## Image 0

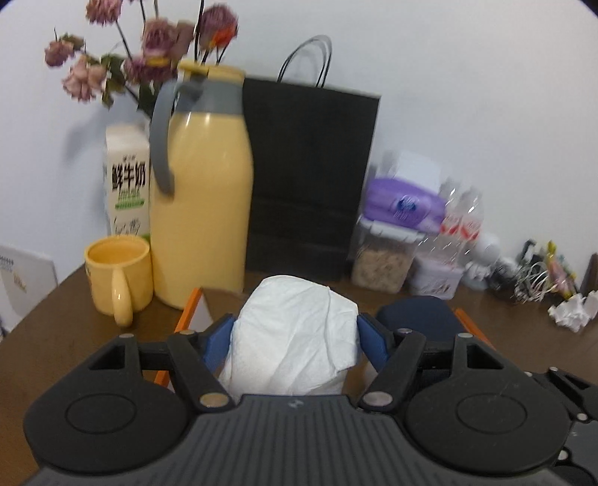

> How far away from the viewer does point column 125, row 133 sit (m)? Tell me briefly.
Approximately 0.352 m.
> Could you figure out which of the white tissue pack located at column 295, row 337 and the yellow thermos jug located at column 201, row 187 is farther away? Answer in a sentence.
I think the yellow thermos jug.
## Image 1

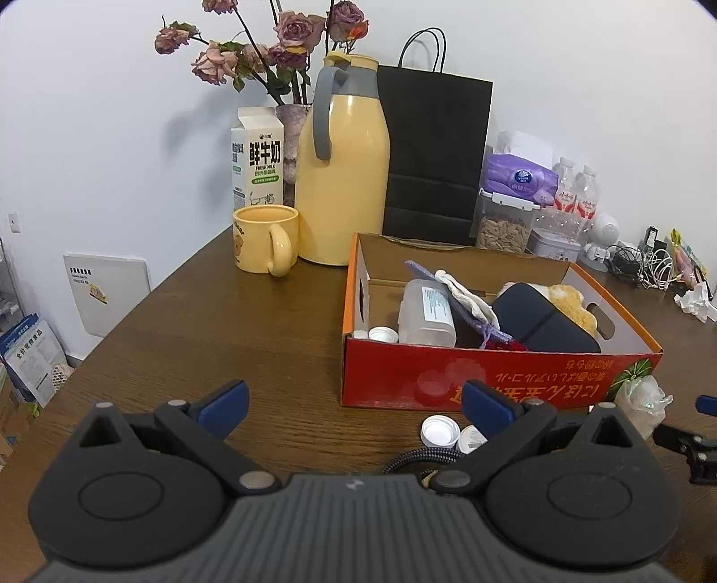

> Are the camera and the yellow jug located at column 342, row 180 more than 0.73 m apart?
no
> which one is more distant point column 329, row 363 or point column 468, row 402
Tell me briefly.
Farther: point column 329, row 363
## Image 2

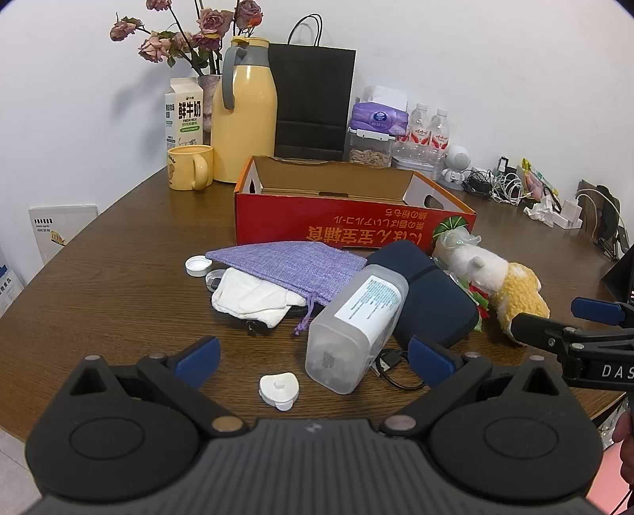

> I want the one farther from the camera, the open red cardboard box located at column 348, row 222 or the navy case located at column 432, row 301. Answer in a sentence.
The open red cardboard box sits farther back.
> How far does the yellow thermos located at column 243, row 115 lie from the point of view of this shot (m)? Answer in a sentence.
The yellow thermos located at column 243, row 115 sits about 0.507 m away.
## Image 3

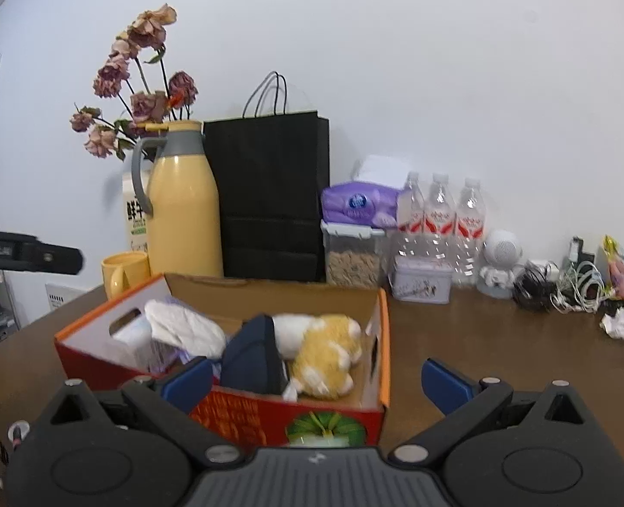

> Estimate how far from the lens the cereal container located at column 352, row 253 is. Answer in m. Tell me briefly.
Estimated at 0.553 m.
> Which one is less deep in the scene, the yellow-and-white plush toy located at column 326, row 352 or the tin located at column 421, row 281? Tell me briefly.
The yellow-and-white plush toy, I think.
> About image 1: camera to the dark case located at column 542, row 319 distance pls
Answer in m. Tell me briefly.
Depth: 0.302 m.
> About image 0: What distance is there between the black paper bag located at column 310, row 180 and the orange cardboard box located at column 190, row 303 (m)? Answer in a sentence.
They're about 0.274 m apart.
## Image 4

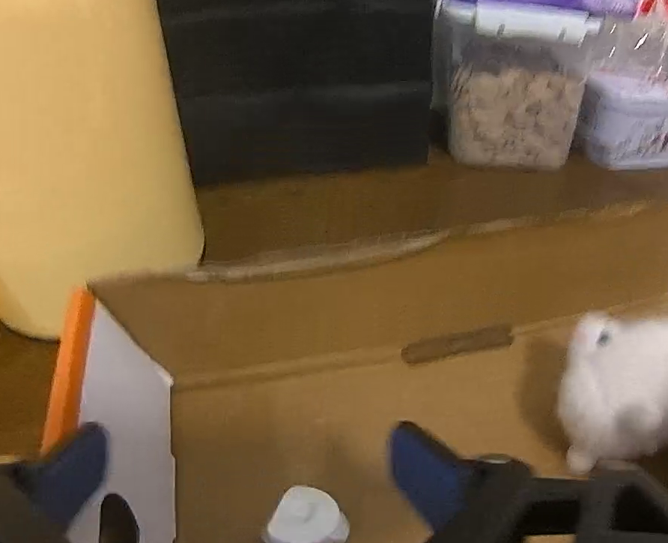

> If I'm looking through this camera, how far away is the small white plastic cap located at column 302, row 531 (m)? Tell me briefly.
Looks like 0.186 m.
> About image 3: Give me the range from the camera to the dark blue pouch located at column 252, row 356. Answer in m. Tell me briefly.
0.268 m from the camera.
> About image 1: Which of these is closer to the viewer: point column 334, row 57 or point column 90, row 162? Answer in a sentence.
Point column 334, row 57 is closer.
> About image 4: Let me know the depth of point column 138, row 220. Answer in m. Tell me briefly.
Roughly 0.266 m from the viewpoint.
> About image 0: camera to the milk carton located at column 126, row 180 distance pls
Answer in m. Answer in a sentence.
It's roughly 0.364 m from the lens.
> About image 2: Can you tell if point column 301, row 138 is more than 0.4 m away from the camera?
yes
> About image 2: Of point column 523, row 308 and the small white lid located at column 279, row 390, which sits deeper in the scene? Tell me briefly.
Point column 523, row 308, I'd say.
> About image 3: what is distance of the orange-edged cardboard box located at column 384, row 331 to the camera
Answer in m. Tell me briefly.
Depth: 0.288 m.
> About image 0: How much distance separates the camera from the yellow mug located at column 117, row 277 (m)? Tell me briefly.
0.267 m, roughly.
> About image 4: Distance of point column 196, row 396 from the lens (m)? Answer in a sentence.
It's about 0.243 m away.
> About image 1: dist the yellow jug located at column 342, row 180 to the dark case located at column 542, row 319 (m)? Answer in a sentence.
They're about 0.303 m apart.
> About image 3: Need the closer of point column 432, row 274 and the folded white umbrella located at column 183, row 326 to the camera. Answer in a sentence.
The closer one is the folded white umbrella located at column 183, row 326.
